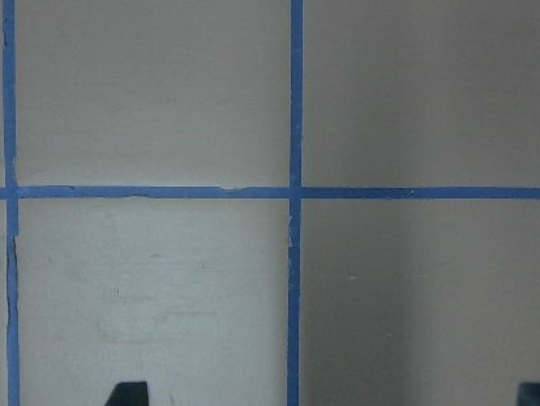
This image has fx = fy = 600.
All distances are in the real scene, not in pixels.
Question: Point (210, 114) to point (328, 260), how far?
Answer: 0.163 m

Question: I want to know how far point (270, 320) is from the camera.
Answer: 0.534 m

Question: At what distance from the camera does point (258, 60) appear?
Answer: 0.513 m

Question: Depth reading at point (328, 260)?
Answer: 0.530 m

